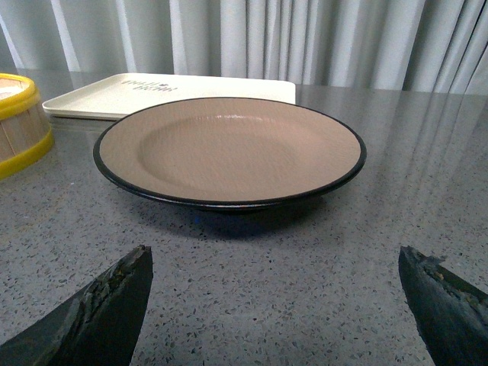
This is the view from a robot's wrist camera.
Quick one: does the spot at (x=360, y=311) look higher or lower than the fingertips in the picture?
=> lower
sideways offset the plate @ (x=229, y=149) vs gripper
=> 2.3 cm left
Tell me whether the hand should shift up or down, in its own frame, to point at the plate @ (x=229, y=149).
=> down
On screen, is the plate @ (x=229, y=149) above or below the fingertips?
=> above
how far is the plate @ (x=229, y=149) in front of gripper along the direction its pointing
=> 20.7 cm
